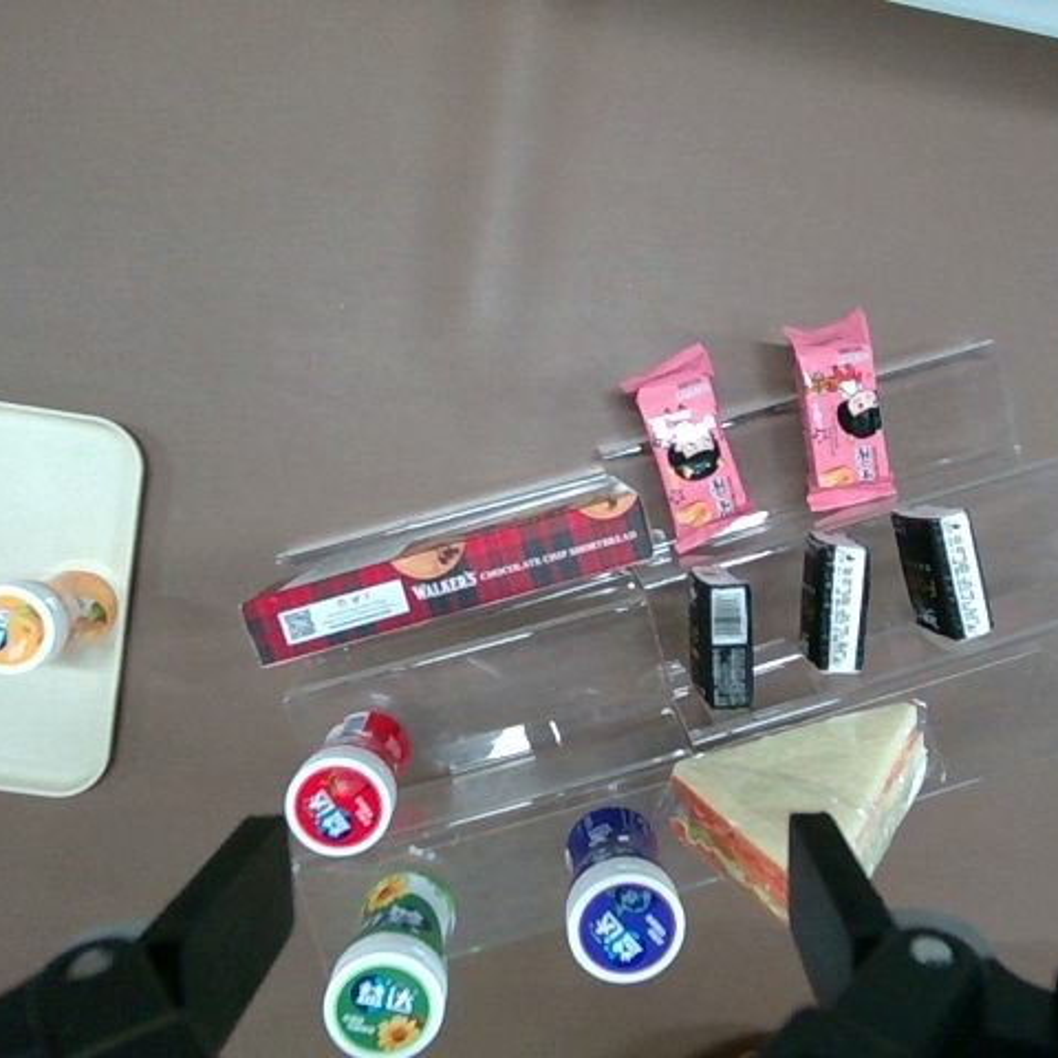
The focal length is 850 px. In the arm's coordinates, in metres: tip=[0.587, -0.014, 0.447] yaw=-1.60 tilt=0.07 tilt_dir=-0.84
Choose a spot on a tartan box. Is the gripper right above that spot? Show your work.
Tartan box: pixel (358, 596)
Spot straight below the gripper: (555, 576)
Error right in the image ≈ -0.114 m
Error up in the image ≈ -0.008 m
Image right, in the arm's axes = (cos(yaw), sin(yaw)) = (cos(-1.60), sin(-1.60)) = (-0.029, -1.000)
Image up, in the arm's axes = (-sin(yaw), cos(yaw)) = (1.000, -0.029)
Move = error right × image right + error up × image up = -0.114 × (-0.029, -1.000) + (-0.008) × (1.000, -0.029) = (-0.005, 0.114) m
Goal = tip + move = (0.587, -0.014) + (-0.005, 0.114) = (0.582, 0.100) m
Length of the move = √((-0.005)² + 0.114²) = 0.114 m
Lined up (within 0.02 m)? 0.114 ≥ 0.02, so no
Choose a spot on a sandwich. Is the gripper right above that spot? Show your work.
Sandwich: pixel (851, 765)
Spot straight below the gripper: (555, 576)
Error right in the image ≈ 0.149 m
Error up in the image ≈ -0.090 m
Image right, in the arm's axes = (cos(yaw), sin(yaw)) = (cos(-1.60), sin(-1.60)) = (-0.029, -1.000)
Image up, in the arm's axes = (-sin(yaw), cos(yaw)) = (1.000, -0.029)
Move = error right × image right + error up × image up = 0.149 × (-0.029, -1.000) + (-0.090) × (1.000, -0.029) = (-0.094, -0.146) m
Goal = tip + move = (0.587, -0.014) + (-0.094, -0.146) = (0.493, -0.160) m
Length of the move = √((-0.094)² + (-0.146)²) = 0.174 m
Lined up (within 0.02 m)? 0.174 ≥ 0.02, so no
